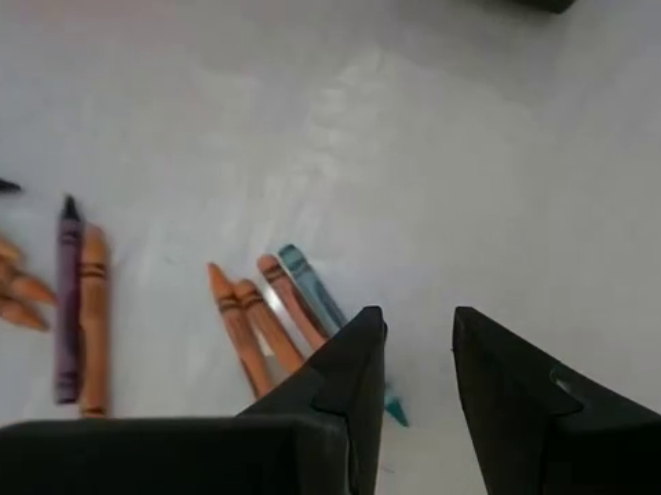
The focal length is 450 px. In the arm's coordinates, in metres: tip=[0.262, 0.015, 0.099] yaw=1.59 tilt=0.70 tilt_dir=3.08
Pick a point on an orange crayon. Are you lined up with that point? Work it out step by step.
Orange crayon: pixel (243, 337)
Spot straight below the gripper: (389, 365)
Gap right in the picture ≈ -0.062 m
Gap up in the picture ≈ 0.011 m
Picture right, in the arm's axes = (cos(yaw), sin(yaw)) = (cos(1.59), sin(1.59)) = (-0.019, 1.000)
Picture up, in the arm's axes = (-sin(yaw), cos(yaw)) = (-1.000, -0.019)
Move = gap right * picture right + gap up * picture up = -0.062 * (-0.019, 1.000) + 0.011 * (-1.000, -0.019) = (-0.010, -0.062) m
Target = tip + move = (0.262, 0.015) + (-0.010, -0.062) = (0.252, -0.047) m
Distance to move = sqrt((-0.010)^2 + (-0.062)^2) = 0.063 m
Lined up (within 0.02 m)? 0.063 >= 0.02, so no
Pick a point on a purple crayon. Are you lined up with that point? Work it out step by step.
Purple crayon: pixel (68, 384)
Spot straight below the gripper: (389, 365)
Gap right in the picture ≈ -0.131 m
Gap up in the picture ≈ -0.008 m
Picture right, in the arm's axes = (cos(yaw), sin(yaw)) = (cos(1.59), sin(1.59)) = (-0.019, 1.000)
Picture up, in the arm's axes = (-sin(yaw), cos(yaw)) = (-1.000, -0.019)
Move = gap right * picture right + gap up * picture up = -0.131 * (-0.019, 1.000) + (-0.008) * (-1.000, -0.019) = (0.010, -0.131) m
Target = tip + move = (0.262, 0.015) + (0.010, -0.131) = (0.272, -0.116) m
Distance to move = sqrt(0.010^2 + (-0.131)^2) = 0.131 m
Lined up (within 0.02 m)? 0.131 >= 0.02, so no
